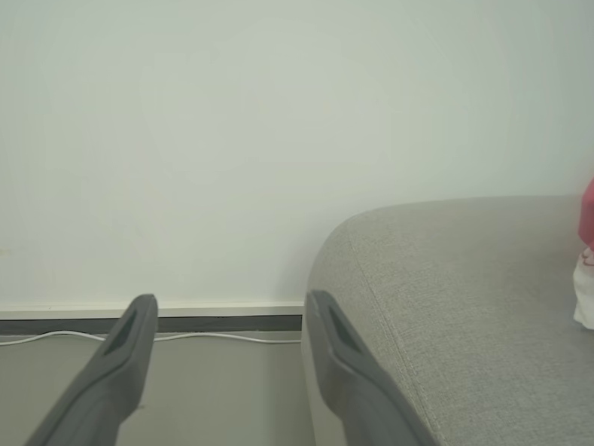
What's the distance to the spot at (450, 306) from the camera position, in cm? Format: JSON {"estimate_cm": 31.7}
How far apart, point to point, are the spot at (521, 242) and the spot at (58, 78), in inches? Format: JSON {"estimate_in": 24.6}
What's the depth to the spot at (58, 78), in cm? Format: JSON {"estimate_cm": 52.1}
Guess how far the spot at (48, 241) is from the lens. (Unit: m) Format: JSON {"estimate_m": 0.643}
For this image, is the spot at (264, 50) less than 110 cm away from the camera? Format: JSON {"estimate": true}
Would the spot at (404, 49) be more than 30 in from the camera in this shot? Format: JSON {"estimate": false}
